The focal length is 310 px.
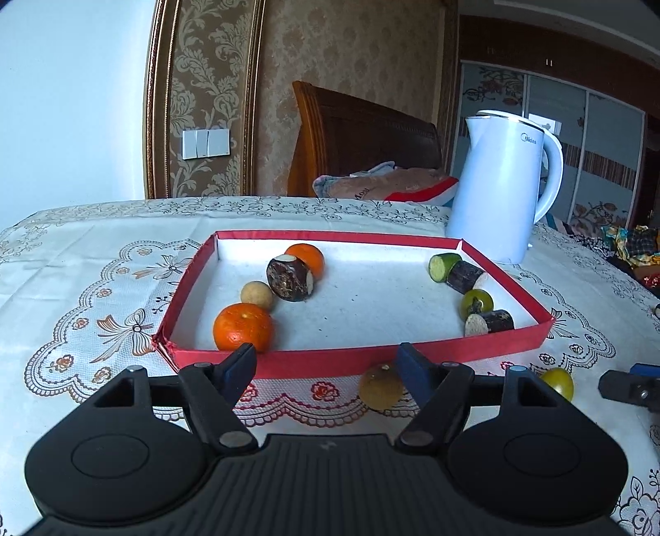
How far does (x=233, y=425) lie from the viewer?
2.55 inches

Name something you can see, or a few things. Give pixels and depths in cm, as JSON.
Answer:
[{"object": "switch plate", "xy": [205, 143], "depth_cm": 85.3}, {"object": "green tomato", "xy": [477, 301], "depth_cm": 25.1}, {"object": "table", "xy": [103, 248], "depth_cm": 34.4}, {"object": "white electric kettle", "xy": [501, 186], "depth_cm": 39.7}, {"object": "shallow red tray", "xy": [355, 363], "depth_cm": 19.3}, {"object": "small tan round fruit", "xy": [257, 294], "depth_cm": 24.6}]

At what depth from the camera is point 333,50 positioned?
1.20 m

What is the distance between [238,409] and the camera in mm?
171

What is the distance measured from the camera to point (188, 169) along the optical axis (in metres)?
0.84

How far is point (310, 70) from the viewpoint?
3.765 feet

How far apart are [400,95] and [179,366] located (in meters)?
2.20

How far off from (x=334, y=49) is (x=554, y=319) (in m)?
1.50

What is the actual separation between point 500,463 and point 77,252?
48.2 cm

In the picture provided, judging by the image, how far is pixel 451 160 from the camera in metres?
3.24

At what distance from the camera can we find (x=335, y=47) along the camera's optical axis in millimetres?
1203

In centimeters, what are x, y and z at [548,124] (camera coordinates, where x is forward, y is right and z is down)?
(248.2, 246.8, -167.3)

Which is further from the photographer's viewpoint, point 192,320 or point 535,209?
point 535,209

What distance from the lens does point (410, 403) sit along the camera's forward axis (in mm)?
187

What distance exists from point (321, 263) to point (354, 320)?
0.07 m

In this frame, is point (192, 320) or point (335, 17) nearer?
point (192, 320)

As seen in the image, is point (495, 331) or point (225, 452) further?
point (495, 331)

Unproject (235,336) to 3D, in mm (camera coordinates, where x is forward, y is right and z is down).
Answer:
(189, -59, 40)
